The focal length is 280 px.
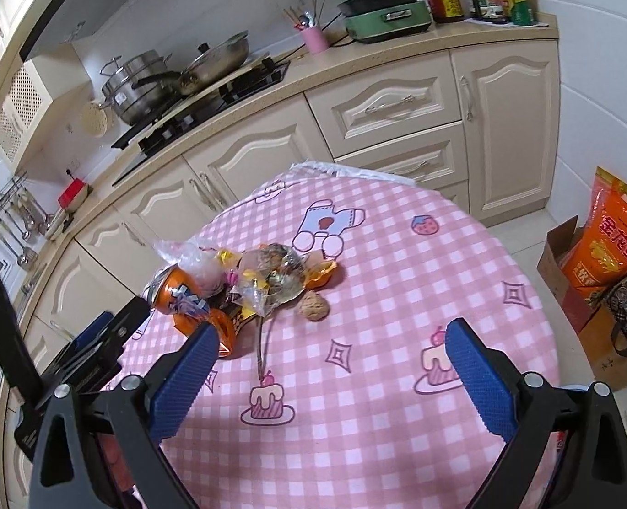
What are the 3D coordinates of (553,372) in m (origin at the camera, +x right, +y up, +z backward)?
(0.170, -0.088, -0.135)

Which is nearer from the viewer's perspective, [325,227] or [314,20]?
[325,227]

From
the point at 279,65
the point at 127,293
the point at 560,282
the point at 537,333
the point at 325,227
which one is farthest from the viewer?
the point at 127,293

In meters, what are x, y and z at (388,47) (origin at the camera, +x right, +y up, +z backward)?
(0.181, 0.524, -0.556)

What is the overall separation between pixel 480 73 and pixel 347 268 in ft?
2.351

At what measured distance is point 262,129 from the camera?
2.335 feet

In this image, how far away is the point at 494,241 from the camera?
226 mm

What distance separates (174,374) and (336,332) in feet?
0.586

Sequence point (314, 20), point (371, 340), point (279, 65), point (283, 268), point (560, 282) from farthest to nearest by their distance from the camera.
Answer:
point (279, 65) → point (314, 20) → point (560, 282) → point (283, 268) → point (371, 340)

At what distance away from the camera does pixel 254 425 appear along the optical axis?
0.696ft

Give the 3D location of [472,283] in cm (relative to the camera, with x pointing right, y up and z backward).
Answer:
(13.5, -2.6, -21.2)

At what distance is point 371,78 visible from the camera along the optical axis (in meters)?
0.607

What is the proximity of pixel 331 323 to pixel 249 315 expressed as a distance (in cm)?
9.0

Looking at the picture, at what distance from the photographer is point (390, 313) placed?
0.759 feet

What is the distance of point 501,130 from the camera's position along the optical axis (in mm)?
682

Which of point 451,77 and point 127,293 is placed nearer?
point 451,77

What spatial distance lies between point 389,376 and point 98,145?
1834 millimetres

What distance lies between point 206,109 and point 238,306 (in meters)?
0.825

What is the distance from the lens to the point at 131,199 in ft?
2.823

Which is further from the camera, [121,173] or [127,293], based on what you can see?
[127,293]

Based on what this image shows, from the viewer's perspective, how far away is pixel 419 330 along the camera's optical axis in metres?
0.210

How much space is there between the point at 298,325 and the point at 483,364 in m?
0.203

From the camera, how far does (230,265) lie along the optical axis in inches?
12.03
